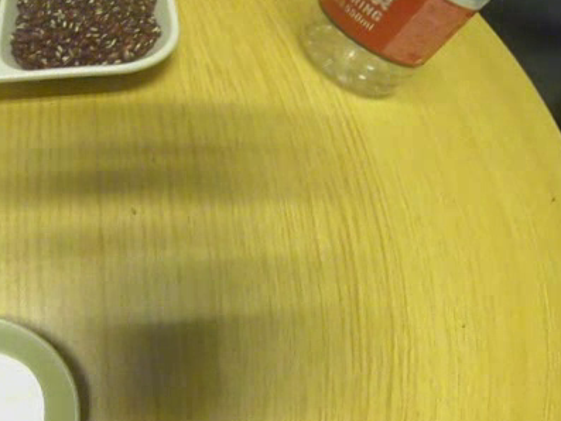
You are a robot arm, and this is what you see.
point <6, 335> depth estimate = 112 millimetres
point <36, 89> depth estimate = 161 millimetres
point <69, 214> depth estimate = 144 millimetres
